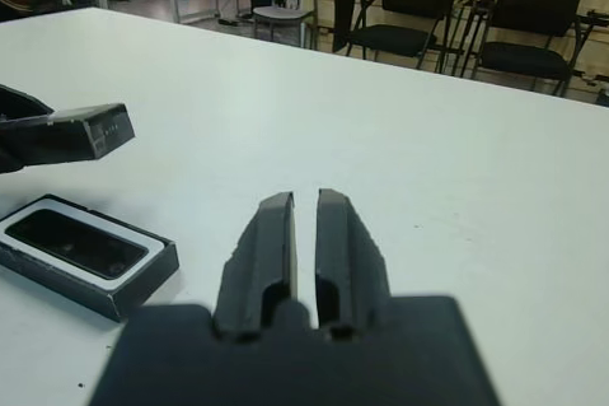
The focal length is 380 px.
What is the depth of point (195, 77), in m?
0.558
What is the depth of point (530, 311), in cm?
23.0
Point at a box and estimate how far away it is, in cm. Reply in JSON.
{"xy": [111, 295], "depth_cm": 19.1}
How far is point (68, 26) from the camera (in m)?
0.774
